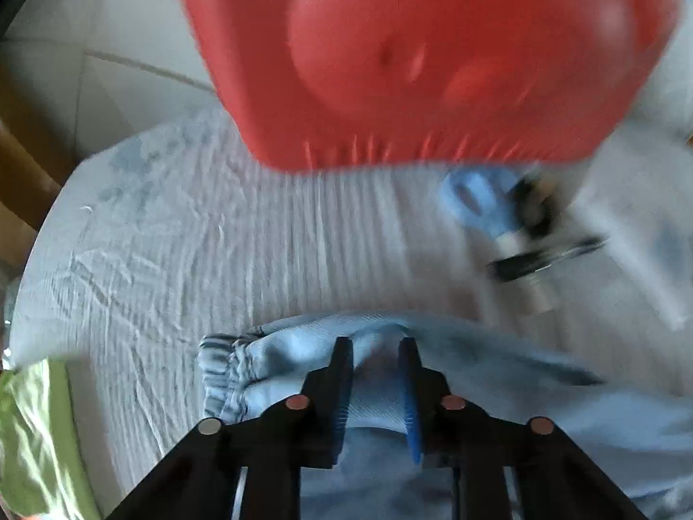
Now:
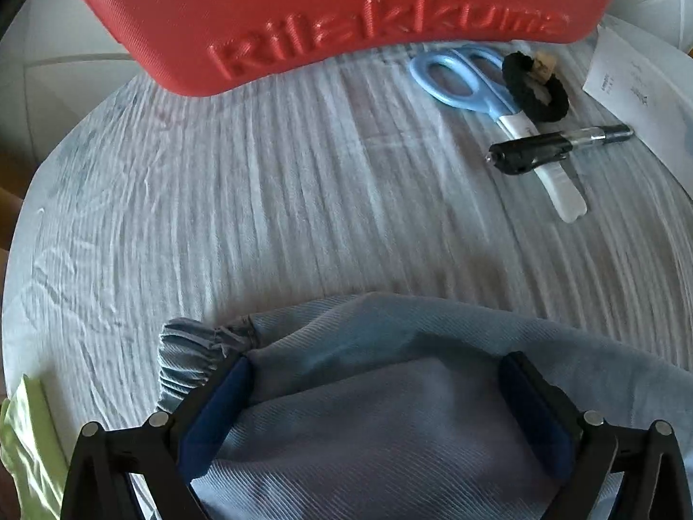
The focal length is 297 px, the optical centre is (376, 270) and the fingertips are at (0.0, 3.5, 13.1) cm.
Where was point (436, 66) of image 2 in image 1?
[462, 188]
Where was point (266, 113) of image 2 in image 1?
[332, 202]
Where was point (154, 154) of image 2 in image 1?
[228, 204]
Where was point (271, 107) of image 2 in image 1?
[336, 198]
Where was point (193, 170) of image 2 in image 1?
[268, 232]
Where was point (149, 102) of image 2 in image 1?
[221, 148]
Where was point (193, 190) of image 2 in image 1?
[268, 249]
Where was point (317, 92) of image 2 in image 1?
[375, 194]
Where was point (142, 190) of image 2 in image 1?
[216, 234]
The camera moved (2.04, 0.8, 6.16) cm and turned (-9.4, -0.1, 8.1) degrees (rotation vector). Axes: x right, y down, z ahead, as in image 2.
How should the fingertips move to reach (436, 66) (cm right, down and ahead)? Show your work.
In image 1: (462, 188)
Lens distortion: too large to triangulate
Depth ≈ 13.8 cm
Right of the camera ≈ 3.4 cm
Down from the camera ≈ -11.7 cm
Offset = (right, down, depth) - fingertips = (3.4, -11.7, 13.8) - (0.0, 3.5, 13.1) = (3.4, -15.2, 0.7) cm
Would the fingertips close on that exact spot? no
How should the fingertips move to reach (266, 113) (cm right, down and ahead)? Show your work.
In image 1: (332, 202)
Lens distortion: too large to triangulate
Depth ≈ 13.6 cm
Right of the camera ≈ -6.0 cm
Down from the camera ≈ -8.4 cm
Offset = (right, down, depth) - fingertips = (-6.0, -8.4, 13.6) - (0.0, 3.5, 13.1) = (-6.0, -11.9, 0.5) cm
Would the fingertips close on that exact spot? no
